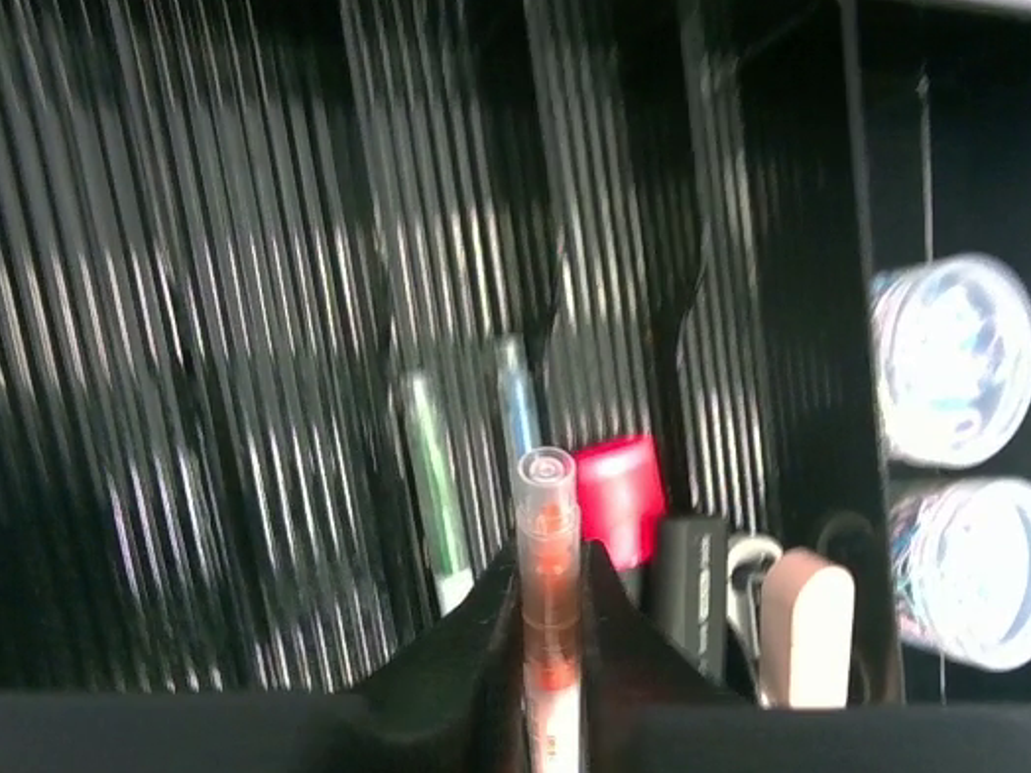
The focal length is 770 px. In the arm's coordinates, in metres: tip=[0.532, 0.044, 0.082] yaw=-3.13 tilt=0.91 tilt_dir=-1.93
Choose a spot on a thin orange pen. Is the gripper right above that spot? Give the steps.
Thin orange pen: pixel (545, 496)
Spot straight below the gripper: (459, 560)
Offset right in the image ≈ -0.011 m, after correcting for the viewing angle (in raw pixels, the point is right of the landing spot)
Offset up in the image ≈ 0.020 m
Image right, in the arm's axes = (cos(yaw), sin(yaw)) = (cos(-3.13), sin(-3.13)) = (-1.000, -0.012)
Image up, in the arm's axes = (-sin(yaw), cos(yaw)) = (0.012, -1.000)
Move = offset right × image right + offset up × image up = -0.011 × (-1.000, -0.012) + 0.020 × (0.012, -1.000) = (0.011, -0.020) m
New position = tip + move = (0.532, 0.044) + (0.011, -0.020) = (0.543, 0.024) m
Distance to move = √(0.011² + (-0.020)²) = 0.023 m
Lined up (within 0.02 m)? 0.023 ≥ 0.02, so no
